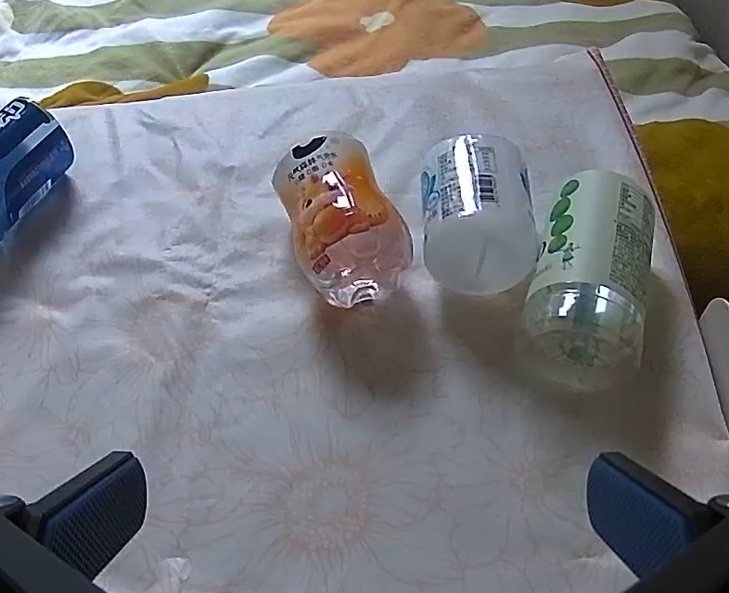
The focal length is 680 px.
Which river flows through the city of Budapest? The Danube
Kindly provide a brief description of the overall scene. Several beverage-type containers rest on a pale, creased cloth, with one dark blue item partly cut off at the left edge. Brightly patterned fabric is visible behind the cloth, and the two dark jaws of a gripper extend into the lower corners.
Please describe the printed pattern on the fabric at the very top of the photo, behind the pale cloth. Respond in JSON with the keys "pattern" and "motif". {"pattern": "green and white stripes", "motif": "large orange flower with a pale centre"}
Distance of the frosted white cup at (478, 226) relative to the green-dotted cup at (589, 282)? 6.5 cm
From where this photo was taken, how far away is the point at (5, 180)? 38.0 cm
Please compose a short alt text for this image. A gripper's view of assorted containers arranged on a light, wrinkled cloth.
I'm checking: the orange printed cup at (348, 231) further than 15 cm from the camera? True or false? True
